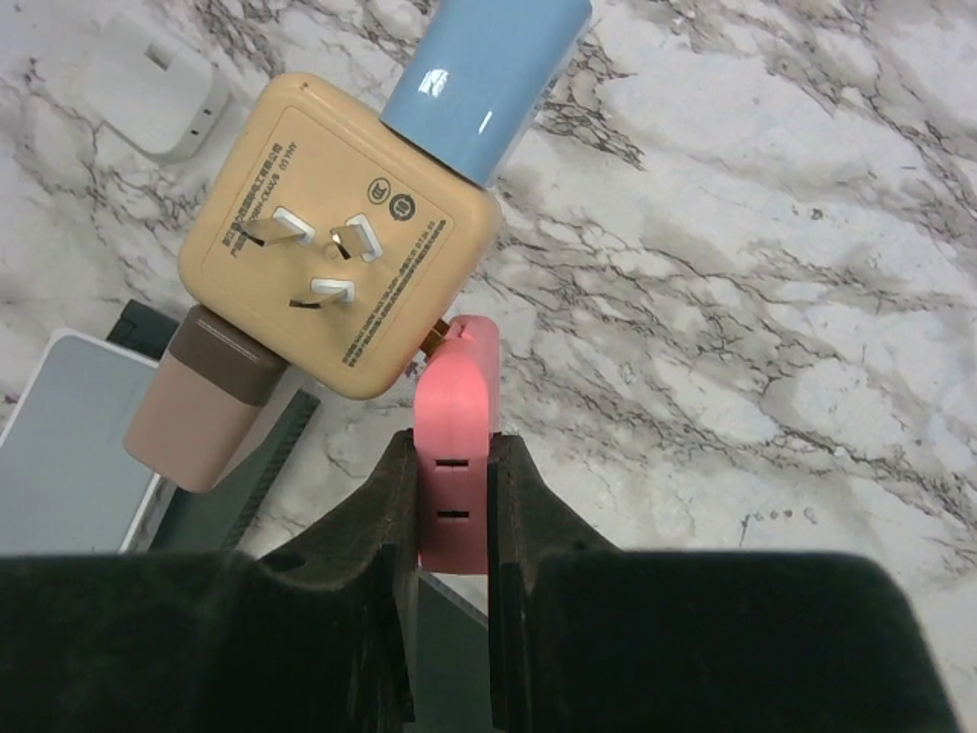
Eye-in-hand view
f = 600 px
I need the pink plug at (455, 397) at the white plug at (161, 95). Do I move it left or right in the picture? left
If the robot picked up the white plug at (161, 95) and carried it over to the pink plug at (455, 397), would it move up or down in the image? down
At a 9.7 centimeters opening, is the white plug at (161, 95) too wide for the gripper fingers? (yes/no) no
is the white plug at (161, 95) closer to the camera than the pink plug at (455, 397) or farther? one word please farther
